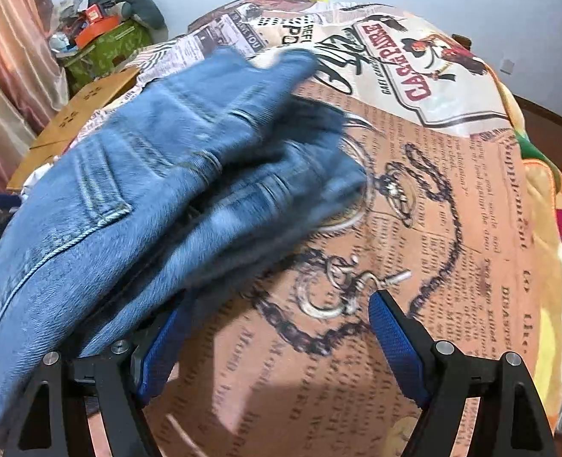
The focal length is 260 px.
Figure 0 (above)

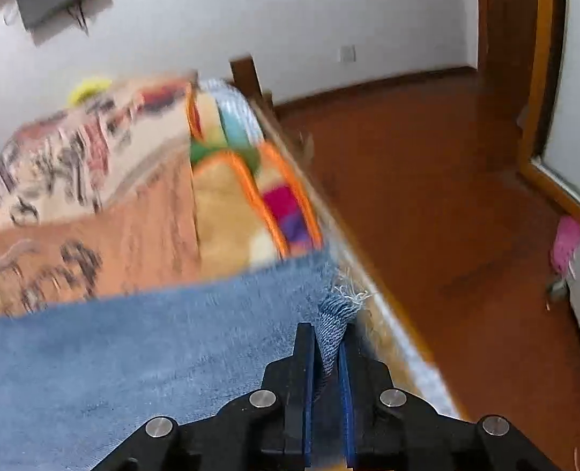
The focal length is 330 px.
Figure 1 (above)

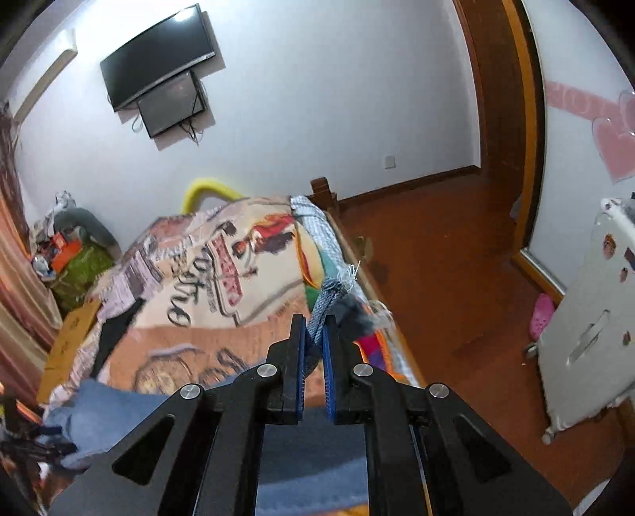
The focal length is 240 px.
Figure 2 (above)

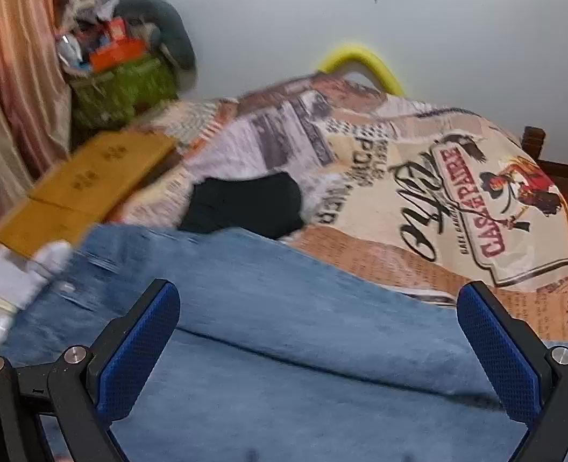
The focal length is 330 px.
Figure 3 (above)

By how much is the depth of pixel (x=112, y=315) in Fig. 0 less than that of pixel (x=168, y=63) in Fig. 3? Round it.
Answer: 60 inches
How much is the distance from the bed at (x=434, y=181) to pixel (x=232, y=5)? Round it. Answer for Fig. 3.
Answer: ~56 inches
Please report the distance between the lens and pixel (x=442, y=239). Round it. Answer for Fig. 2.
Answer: ~47 inches
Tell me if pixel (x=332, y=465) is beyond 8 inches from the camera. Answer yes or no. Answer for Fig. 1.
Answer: No
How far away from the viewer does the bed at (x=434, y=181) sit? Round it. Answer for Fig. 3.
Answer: ~21 inches
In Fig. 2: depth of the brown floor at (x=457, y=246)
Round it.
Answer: ~45 inches
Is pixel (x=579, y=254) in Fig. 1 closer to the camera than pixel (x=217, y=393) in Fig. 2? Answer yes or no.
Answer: No
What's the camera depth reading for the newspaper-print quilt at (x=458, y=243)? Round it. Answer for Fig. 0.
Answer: ~8 inches
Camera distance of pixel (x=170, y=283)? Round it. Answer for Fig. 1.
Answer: ~10 inches
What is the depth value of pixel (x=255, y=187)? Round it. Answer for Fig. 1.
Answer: ~12 inches
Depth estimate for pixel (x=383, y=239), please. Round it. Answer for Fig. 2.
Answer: ~53 inches
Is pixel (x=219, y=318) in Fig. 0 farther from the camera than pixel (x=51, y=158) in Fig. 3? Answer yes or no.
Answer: No
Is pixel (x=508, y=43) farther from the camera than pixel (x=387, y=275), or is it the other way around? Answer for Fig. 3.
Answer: Pixel (x=508, y=43)
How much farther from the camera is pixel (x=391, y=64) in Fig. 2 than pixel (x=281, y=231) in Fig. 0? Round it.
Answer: 40 inches
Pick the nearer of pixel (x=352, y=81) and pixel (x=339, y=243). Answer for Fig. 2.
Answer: Pixel (x=339, y=243)
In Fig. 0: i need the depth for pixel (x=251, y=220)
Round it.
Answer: ~5 inches
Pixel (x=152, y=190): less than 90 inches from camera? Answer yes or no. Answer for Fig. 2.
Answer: Yes
